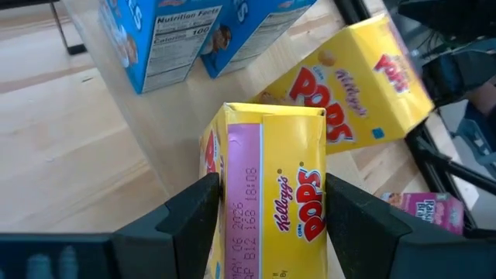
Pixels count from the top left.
<question>Relative to the gripper, how far over to the left or right is the yellow cereal box @ (262,142) in mm?</question>
<answer>About 5 mm to the left.</answer>
<question>Relative to the gripper, how far over to the left or right is the magenta box @ (436,208) in mm?</question>
<answer>About 306 mm to the right.</answer>
<question>In the approach direction, what's the distance between the fingertips and the magenta box @ (436,208) in mm?</question>
<answer>I'd say 262 mm.</answer>
<question>For pointing straight at the magenta box @ (436,208), is the needed shift up or down in the camera frame?</question>
<answer>Down, toward the magenta box @ (436,208).</answer>
<question>End effector frame, image vertical: up or down toward the yellow cereal box @ (262,142)?</question>
<answer>Up, in the image.</answer>
